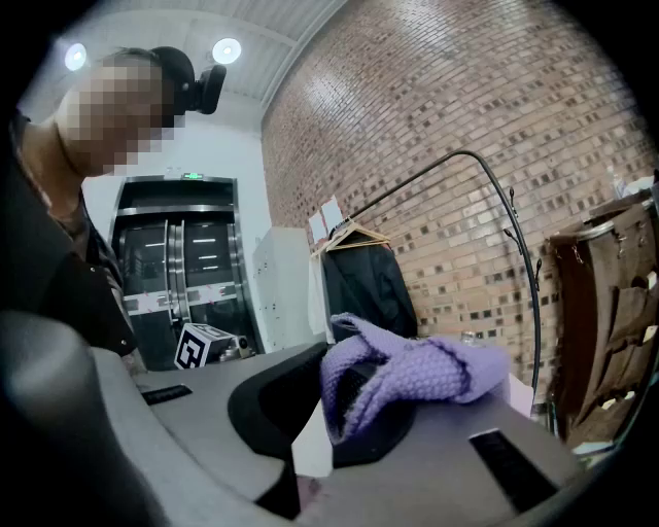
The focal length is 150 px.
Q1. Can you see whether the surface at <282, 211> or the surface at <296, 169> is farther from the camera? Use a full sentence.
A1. Between the surface at <282, 211> and the surface at <296, 169>, the object deeper in the scene is the surface at <282, 211>.

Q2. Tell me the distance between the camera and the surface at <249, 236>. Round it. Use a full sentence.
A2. The surface at <249, 236> appears at a camera distance of 2.2 meters.

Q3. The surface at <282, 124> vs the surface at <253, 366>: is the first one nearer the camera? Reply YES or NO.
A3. NO.

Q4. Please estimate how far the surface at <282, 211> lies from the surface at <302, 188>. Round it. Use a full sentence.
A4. From the surface at <282, 211> to the surface at <302, 188> it is 0.5 meters.

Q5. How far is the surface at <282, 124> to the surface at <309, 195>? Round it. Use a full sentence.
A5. Measured point to point, the surface at <282, 124> and the surface at <309, 195> are 1.6 meters apart.

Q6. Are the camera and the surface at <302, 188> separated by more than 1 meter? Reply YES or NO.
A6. YES.

